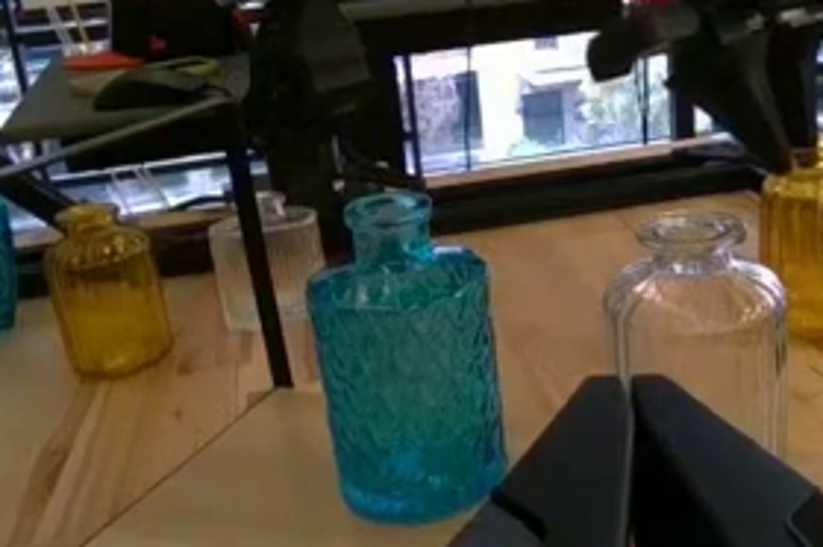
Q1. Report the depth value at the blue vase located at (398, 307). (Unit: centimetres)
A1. Approximately 31.9 cm

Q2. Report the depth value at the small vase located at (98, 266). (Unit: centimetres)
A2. Approximately 56.2 cm

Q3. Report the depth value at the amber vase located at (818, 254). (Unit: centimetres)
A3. Approximately 53.6 cm

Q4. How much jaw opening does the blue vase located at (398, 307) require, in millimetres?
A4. Approximately 59 mm

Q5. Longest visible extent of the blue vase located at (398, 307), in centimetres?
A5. Approximately 11.4 cm

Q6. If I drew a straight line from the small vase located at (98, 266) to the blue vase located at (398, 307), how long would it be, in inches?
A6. Approximately 12.7 in

